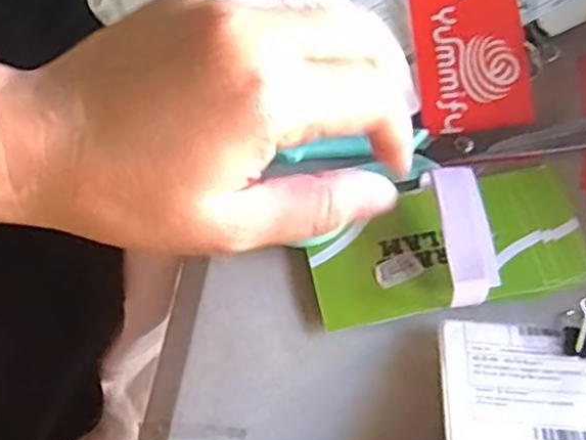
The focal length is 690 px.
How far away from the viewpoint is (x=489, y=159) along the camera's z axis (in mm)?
299

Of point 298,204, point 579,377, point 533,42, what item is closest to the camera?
point 298,204

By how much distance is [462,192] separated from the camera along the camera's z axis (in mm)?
276

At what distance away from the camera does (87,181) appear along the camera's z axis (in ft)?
0.680

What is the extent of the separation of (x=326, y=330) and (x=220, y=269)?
0.049 metres

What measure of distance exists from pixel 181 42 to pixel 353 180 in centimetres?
7.3

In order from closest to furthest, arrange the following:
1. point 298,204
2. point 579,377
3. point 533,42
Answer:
1. point 298,204
2. point 579,377
3. point 533,42

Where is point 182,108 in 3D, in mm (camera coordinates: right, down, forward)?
(-32, -33, 203)

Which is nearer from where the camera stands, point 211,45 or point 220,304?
point 211,45

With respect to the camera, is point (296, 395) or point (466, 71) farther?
point (466, 71)

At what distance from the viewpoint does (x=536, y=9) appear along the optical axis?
31.9 cm

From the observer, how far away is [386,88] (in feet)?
0.745

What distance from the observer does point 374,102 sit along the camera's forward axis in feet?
0.729

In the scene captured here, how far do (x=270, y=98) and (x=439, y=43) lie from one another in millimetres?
138

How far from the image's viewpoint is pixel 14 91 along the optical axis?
0.216 m

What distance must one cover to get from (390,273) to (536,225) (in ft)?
0.214

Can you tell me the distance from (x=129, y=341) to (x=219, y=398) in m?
0.068

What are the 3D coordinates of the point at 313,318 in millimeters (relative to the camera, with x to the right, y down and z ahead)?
(8, 39, 271)

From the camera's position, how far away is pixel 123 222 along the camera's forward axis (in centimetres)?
21.6

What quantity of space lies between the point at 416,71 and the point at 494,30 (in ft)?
0.133

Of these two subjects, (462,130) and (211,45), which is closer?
(211,45)

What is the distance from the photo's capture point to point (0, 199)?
21.3 centimetres

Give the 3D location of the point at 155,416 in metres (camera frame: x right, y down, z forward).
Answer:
(-0.051, 0.074, 0.257)
